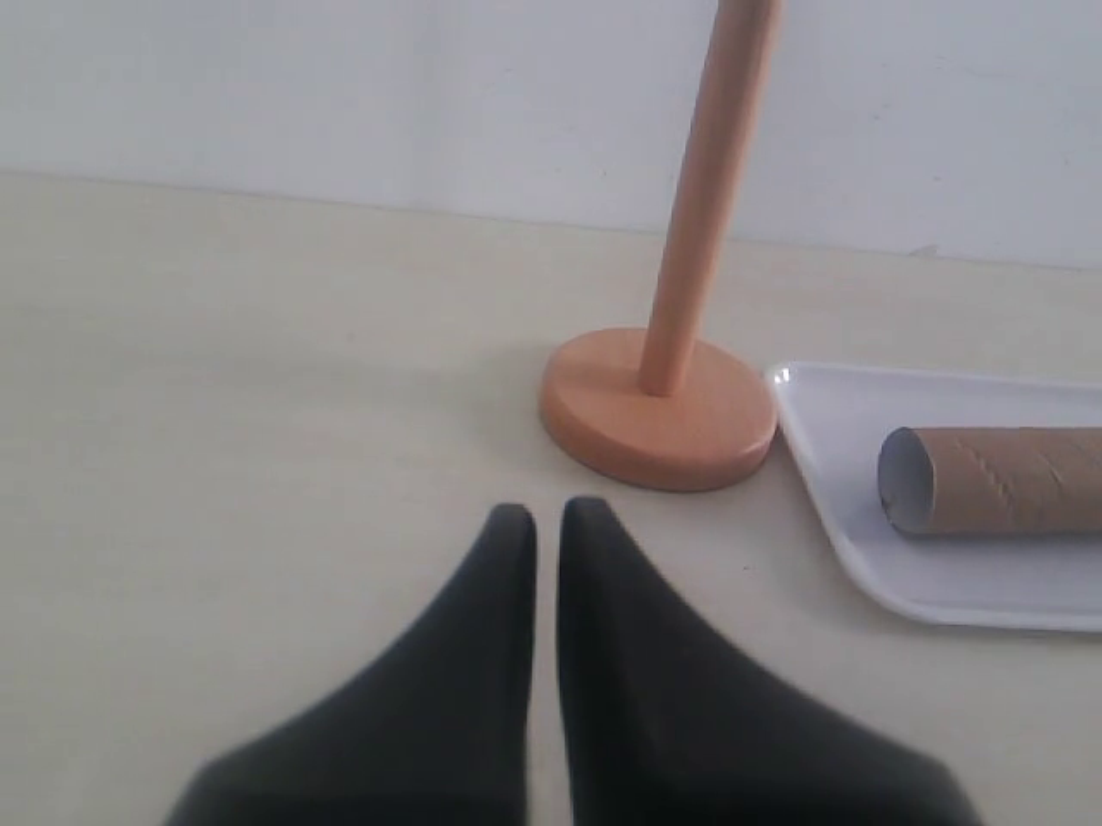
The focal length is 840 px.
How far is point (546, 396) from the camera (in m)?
0.436
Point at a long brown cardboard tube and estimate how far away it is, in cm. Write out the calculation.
Location: (947, 480)
Edge pixels: (990, 429), (990, 534)
Size in pixels = 534 - 429 = 105 px
True size: about 4.6 cm
Depth = focal length * true size / size in pixels = 840 * 4.6 / 105 = 36.8 cm
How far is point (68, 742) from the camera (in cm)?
27.0
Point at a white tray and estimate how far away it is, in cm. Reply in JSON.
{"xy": [1008, 584], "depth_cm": 37.6}
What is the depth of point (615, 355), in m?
0.466
